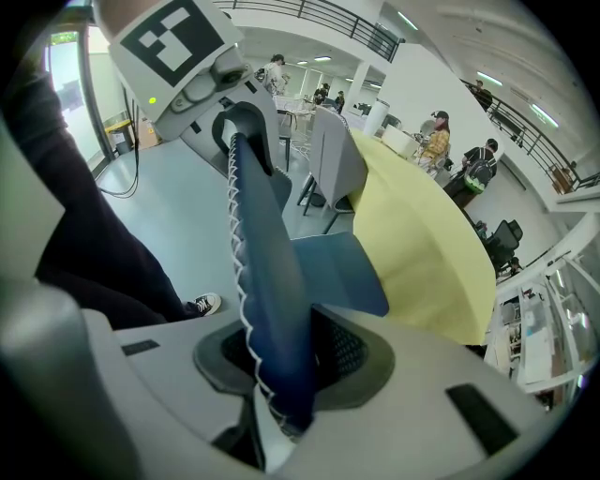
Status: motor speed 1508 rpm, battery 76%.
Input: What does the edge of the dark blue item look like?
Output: It has a wavy, scalloped edge with a pale trim.
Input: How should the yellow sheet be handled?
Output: Gently, without creasing or tearing it.
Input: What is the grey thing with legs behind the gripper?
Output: It looks like a chair with a grey back.
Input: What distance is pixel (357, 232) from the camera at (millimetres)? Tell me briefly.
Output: Around 597 millimetres.
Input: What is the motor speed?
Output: 1508 rpm
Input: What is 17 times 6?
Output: 102
